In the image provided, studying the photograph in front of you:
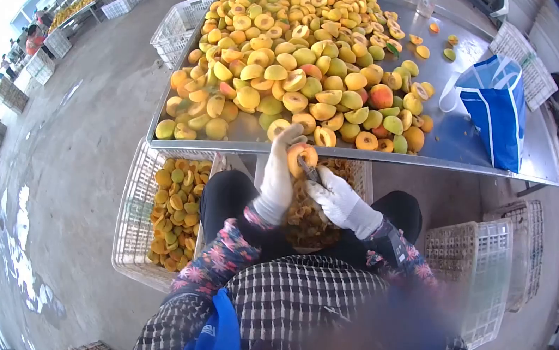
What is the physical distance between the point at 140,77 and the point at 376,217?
5.456 ft

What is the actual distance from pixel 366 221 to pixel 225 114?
0.43 meters

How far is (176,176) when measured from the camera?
32.00 inches

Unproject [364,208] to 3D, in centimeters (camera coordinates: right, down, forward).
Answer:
(14.0, 5.4, 33.4)

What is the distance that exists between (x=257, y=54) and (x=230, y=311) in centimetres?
55.6

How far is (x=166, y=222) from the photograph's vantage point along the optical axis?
76.4cm

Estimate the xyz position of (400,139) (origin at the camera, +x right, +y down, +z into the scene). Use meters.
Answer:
(0.305, -0.089, 0.481)

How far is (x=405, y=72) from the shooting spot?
561 mm

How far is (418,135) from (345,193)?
1.160 feet

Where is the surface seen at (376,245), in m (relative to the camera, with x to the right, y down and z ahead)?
(0.150, 0.107, 0.297)

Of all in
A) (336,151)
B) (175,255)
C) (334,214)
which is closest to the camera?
(334,214)

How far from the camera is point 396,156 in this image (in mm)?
457

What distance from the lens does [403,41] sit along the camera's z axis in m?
0.68

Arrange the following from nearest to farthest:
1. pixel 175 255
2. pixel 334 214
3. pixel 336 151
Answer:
1. pixel 334 214
2. pixel 336 151
3. pixel 175 255

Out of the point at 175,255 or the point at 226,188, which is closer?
the point at 226,188

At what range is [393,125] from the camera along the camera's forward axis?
47.2 cm

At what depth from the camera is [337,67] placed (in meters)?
0.53

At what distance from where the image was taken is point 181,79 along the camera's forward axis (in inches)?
22.17

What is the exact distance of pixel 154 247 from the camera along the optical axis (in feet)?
2.53

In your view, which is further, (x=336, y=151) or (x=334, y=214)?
(x=336, y=151)

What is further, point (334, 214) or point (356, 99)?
point (356, 99)

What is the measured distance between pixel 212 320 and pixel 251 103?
46.2cm

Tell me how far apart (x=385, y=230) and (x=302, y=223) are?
36.1 cm
